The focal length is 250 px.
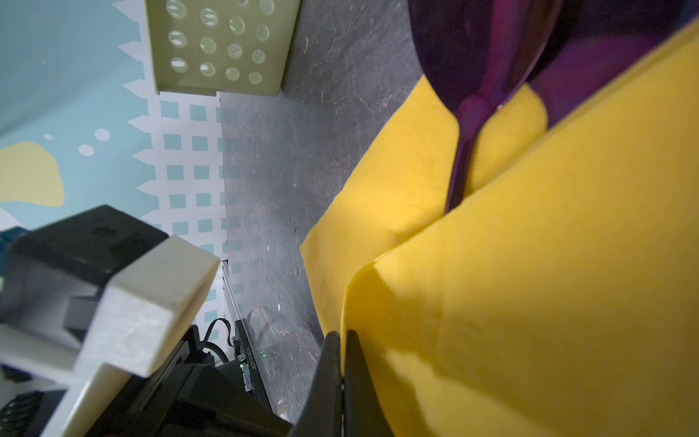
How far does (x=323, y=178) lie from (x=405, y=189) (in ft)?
0.232

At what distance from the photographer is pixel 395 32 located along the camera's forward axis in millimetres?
97

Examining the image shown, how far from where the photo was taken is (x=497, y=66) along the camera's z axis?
0.064 m

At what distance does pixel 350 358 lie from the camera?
0.252ft

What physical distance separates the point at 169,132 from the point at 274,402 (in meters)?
0.507

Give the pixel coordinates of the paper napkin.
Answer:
(530, 283)

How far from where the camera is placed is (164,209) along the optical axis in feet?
1.758

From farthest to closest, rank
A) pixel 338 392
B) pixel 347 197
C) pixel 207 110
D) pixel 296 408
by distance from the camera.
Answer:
pixel 207 110 → pixel 296 408 → pixel 347 197 → pixel 338 392

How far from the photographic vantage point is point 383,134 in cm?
10.5

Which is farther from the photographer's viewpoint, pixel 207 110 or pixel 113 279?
pixel 207 110

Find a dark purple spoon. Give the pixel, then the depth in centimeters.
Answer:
(469,114), 7.2 centimeters

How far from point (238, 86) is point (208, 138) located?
437 mm

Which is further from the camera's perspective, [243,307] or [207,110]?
[207,110]

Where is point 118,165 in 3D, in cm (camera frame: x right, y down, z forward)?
(-43.9, -7.9, 47.7)

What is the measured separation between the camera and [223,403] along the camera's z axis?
0.375 ft

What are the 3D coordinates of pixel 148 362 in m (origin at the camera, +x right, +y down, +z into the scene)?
(-0.058, 0.043, 0.073)

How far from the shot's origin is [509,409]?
0.225 feet

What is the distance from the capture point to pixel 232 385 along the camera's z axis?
12.3cm
